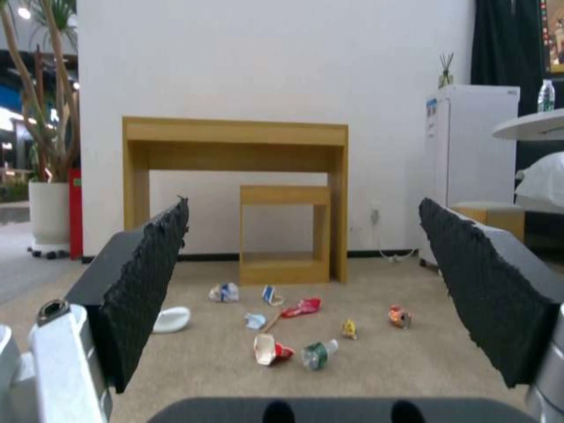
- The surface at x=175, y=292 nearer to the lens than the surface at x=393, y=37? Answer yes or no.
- Yes
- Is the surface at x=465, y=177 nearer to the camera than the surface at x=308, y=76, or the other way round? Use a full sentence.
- Comparing how far the surface at x=308, y=76 and the surface at x=465, y=177 are from the camera, the nearer is the surface at x=465, y=177.
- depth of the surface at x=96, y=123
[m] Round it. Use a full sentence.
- The camera's distance to the surface at x=96, y=123 comes out to 2.2 m.
